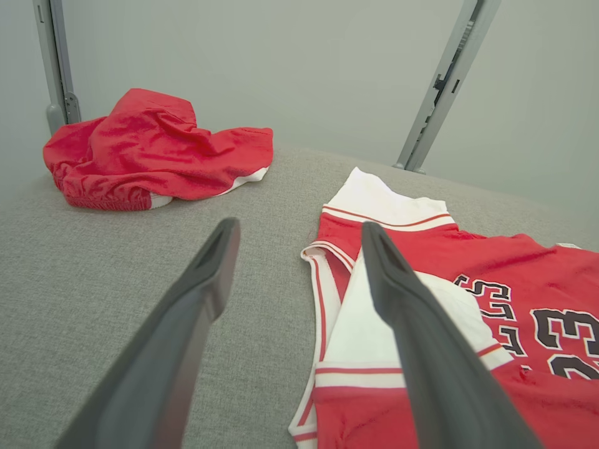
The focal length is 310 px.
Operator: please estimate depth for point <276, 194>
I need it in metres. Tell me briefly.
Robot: From where the picture was taken, point <276, 194> is about 0.369 m away.
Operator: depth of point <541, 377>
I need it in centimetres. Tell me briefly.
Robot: Point <541, 377> is at a depth of 24.2 cm.
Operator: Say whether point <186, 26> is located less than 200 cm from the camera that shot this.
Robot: yes
